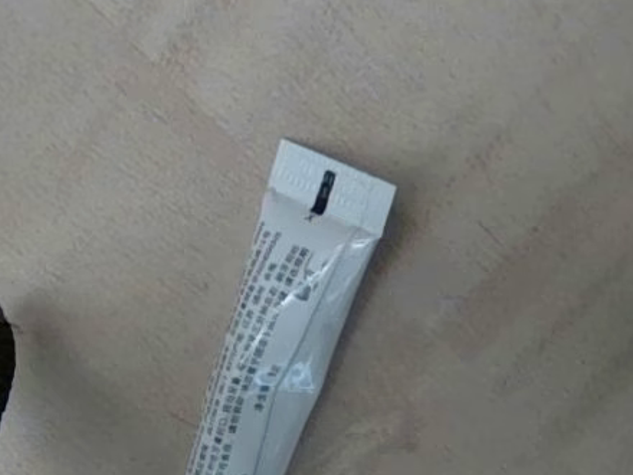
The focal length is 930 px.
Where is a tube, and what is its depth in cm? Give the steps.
Location: (324, 197)
Edges: (205, 395), (303, 426)
Span in pixels = √((303 - 205)² + (426 - 395)²) = 103 px
Physical span ≈ 1.4 cm
Distance from the camera = focal length × physical span / span in pixels = 930 × 1.4 / 103 = 12.6 cm
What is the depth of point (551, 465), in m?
0.131
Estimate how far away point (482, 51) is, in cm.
11.5
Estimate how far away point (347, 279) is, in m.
0.116
